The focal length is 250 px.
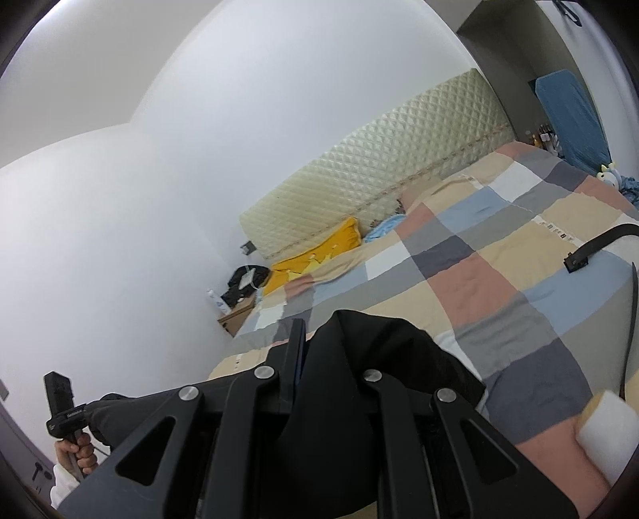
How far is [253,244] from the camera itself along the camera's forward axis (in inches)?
71.36

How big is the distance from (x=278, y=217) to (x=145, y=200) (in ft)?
3.670

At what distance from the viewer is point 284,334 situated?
0.944 m

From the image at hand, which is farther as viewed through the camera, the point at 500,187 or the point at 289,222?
the point at 289,222

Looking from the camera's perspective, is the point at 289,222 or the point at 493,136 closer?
the point at 493,136

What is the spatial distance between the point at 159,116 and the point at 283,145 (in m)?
1.194

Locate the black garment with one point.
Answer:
(379,359)

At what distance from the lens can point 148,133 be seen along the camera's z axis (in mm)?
1540

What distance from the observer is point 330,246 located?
1.273m

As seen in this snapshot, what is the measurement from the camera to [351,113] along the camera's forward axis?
1168 mm

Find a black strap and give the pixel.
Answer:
[595,248]

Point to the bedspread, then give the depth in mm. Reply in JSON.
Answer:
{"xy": [479, 260], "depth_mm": 577}

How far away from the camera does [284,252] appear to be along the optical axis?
1.596m

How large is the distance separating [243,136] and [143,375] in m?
1.616

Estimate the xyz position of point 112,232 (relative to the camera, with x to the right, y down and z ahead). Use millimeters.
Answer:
(-1384, -212, 1227)

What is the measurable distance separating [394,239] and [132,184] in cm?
190.6

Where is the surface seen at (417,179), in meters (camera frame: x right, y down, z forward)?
(0.523, -0.439, 1.145)

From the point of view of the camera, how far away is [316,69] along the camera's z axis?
107.4 centimetres

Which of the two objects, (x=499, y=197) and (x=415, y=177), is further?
(x=415, y=177)

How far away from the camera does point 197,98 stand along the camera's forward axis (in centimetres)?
131.3
